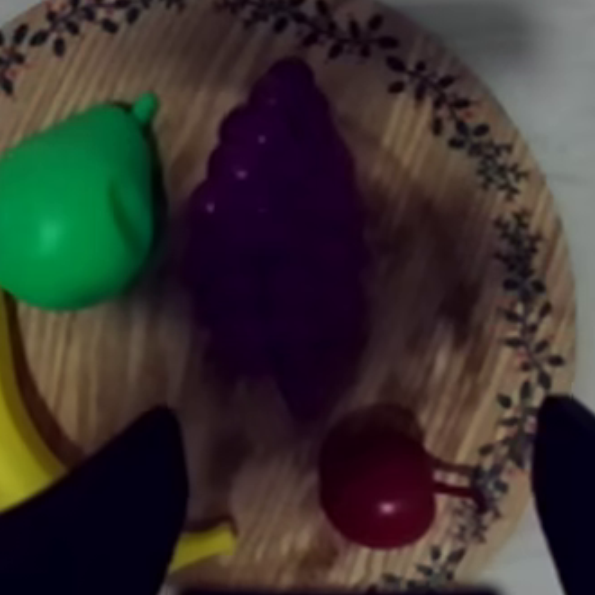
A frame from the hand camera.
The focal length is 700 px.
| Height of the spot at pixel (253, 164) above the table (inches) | 1.5 |
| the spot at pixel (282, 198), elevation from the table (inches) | 1.6 |
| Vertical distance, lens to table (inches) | 10.9 |
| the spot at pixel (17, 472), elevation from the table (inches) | 1.3 |
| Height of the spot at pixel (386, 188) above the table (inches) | 0.0 |
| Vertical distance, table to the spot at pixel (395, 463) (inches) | 1.5 |
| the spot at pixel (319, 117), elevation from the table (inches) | 1.1 |
